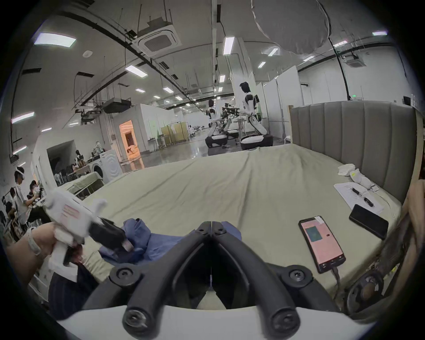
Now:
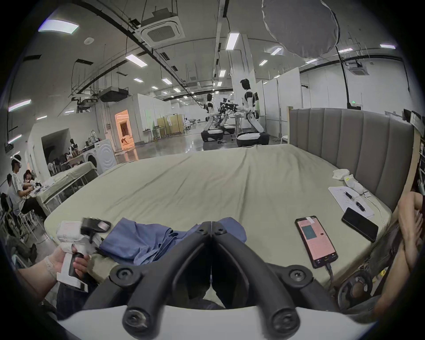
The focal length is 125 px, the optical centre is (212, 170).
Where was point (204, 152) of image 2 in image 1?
[206, 158]
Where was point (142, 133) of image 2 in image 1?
[147, 142]
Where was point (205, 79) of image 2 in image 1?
[206, 85]
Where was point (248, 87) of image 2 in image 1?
[248, 90]
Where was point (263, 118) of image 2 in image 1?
[265, 120]
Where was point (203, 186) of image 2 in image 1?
[204, 191]
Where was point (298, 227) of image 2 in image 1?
[301, 229]
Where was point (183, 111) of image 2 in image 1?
[187, 118]
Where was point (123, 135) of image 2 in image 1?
[129, 145]
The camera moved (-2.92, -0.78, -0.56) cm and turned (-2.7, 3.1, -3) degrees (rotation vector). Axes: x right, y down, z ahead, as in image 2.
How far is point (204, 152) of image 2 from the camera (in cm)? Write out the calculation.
Match in image 1: (206, 158)
Lens distortion: small
Corrected for the turn = (206, 158) rotated by (2.7, -3.1, 3) degrees = (200, 151)
Parallax in x = 200 - 204 = -4 px, too small to triangulate
Estimated depth ≈ 114.2 cm
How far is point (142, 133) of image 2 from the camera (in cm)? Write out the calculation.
Match in image 1: (147, 142)
Lens distortion: too large to triangulate
Estimated depth ≈ 634.1 cm
